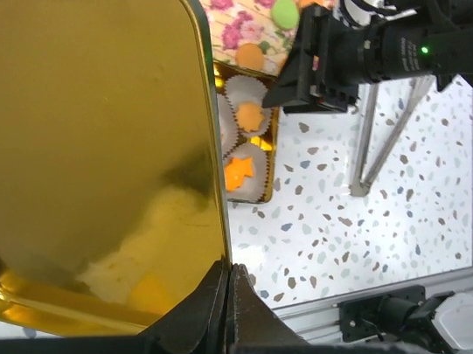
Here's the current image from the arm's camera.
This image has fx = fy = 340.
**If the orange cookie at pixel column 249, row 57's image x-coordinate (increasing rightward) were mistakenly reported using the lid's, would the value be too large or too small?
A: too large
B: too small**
B: too small

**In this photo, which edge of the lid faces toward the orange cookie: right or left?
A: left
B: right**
B: right

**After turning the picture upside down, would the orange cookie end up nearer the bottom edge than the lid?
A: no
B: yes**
B: yes

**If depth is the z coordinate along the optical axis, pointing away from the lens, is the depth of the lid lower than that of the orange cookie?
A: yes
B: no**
A: yes

